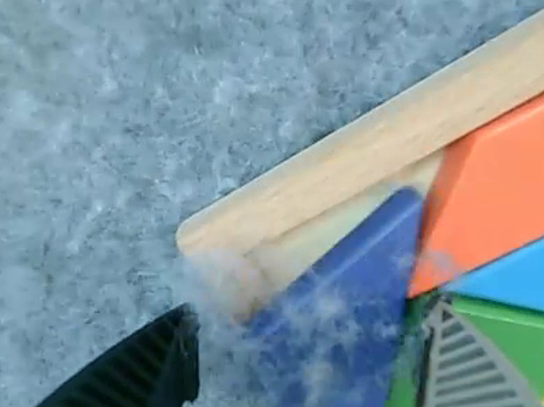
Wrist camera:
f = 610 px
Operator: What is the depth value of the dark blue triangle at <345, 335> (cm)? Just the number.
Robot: 12
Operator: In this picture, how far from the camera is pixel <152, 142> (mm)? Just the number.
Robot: 113
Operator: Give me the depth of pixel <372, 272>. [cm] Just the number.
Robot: 11
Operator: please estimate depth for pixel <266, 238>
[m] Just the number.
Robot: 0.12
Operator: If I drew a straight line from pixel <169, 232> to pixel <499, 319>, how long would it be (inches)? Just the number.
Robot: 3
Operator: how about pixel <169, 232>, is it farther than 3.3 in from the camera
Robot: Yes
